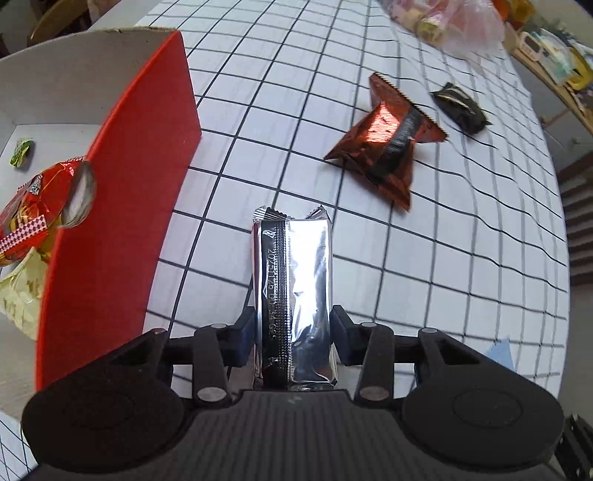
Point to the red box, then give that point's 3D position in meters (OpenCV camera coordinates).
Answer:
(122,207), at (-0.087, -0.020, 0.121)

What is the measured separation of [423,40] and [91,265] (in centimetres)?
50.1

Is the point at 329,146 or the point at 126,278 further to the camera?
the point at 329,146

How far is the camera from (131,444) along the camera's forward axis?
1.53 inches

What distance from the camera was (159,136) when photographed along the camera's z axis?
13.7 cm

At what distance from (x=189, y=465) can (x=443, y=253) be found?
24.1 centimetres

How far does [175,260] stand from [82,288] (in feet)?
0.297

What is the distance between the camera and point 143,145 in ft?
0.403

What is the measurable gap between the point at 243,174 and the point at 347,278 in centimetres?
11.3

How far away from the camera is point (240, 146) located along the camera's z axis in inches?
8.56

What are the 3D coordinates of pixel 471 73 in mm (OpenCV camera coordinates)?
(289, -282, 316)

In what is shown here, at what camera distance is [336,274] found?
0.664ft

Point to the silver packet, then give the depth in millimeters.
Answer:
[292, 292], 134 millimeters

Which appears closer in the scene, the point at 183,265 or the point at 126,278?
the point at 126,278

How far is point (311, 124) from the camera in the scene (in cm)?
23.3

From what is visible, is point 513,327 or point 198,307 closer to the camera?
point 198,307

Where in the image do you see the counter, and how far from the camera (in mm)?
(463, 266), 221 mm

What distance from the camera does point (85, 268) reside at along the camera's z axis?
9.9cm

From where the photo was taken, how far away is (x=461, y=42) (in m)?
0.290

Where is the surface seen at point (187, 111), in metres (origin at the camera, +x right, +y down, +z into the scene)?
(-0.073, -0.093, 0.165)
